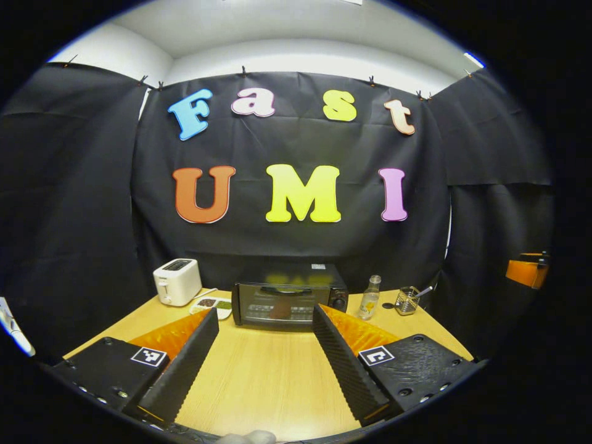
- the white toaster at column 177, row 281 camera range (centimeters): 54
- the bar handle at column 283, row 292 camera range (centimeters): 49
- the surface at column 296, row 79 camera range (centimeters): 77
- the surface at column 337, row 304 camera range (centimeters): 48
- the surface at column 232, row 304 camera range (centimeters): 49
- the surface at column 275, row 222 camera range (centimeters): 81
